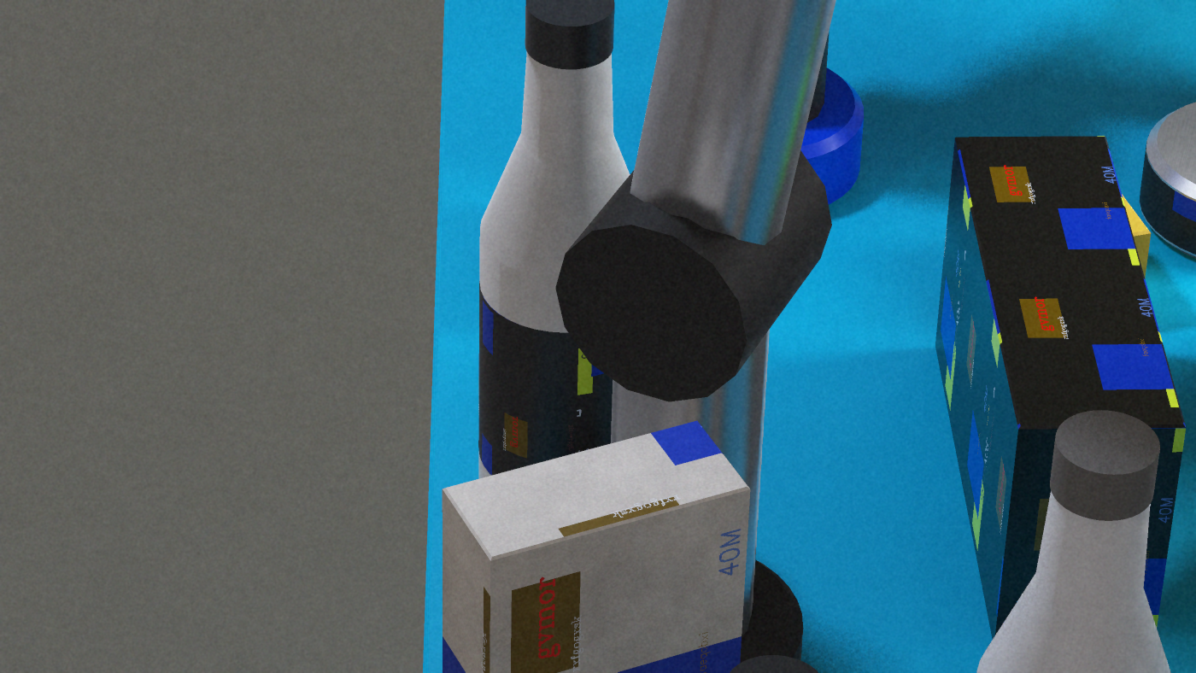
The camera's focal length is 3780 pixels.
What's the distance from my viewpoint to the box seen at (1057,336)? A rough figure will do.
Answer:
Somewhere near 4 ft.
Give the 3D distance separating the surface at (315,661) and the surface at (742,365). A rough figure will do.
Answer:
Around 5 ft, point to point.
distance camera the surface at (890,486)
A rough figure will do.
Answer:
Close to 5 ft.
